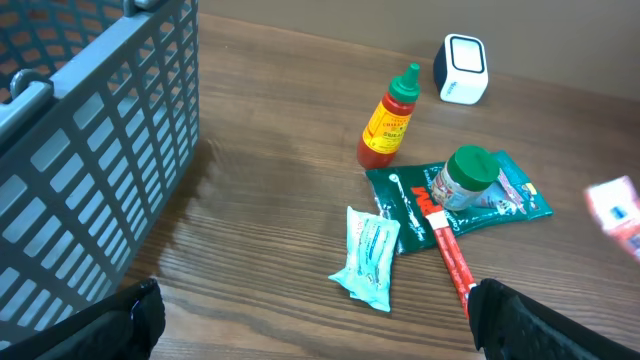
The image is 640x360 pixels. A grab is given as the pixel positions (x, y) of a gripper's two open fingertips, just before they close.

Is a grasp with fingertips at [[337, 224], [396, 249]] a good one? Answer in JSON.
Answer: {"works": true}

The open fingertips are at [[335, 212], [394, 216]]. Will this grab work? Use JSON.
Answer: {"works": false, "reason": "slips"}

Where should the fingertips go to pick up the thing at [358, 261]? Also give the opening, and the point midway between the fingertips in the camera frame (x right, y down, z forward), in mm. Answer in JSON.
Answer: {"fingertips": [[334, 250], [396, 267]], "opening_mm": 85, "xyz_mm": [57, 102, 426]}

